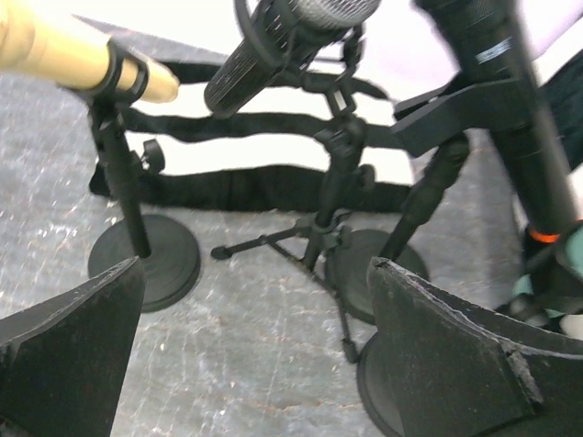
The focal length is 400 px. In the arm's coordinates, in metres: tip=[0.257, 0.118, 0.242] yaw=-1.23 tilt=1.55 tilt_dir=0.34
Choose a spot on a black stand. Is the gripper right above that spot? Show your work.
Black stand: at (140, 238)
Where the gripper would land: (240, 411)
Gap right in the picture ≈ -0.097 m
Gap up in the picture ≈ 0.135 m
Picture right, in the arm's axes = (cos(yaw), sin(yaw)) = (cos(-1.23), sin(-1.23)) = (0.334, -0.942)
Picture up, in the arm's axes = (-sin(yaw), cos(yaw)) = (0.942, 0.334)
Move = gap right · picture right + gap up · picture up = -0.097 · (0.334, -0.942) + 0.135 · (0.942, 0.334) = (0.095, 0.136) m
Goal = tip + move = (0.257, 0.118) + (0.095, 0.136) = (0.352, 0.254) m
Length of the move = √(0.095² + 0.136²) = 0.166 m
Lined up (within 0.02 m)? 0.166 ≥ 0.02, so no
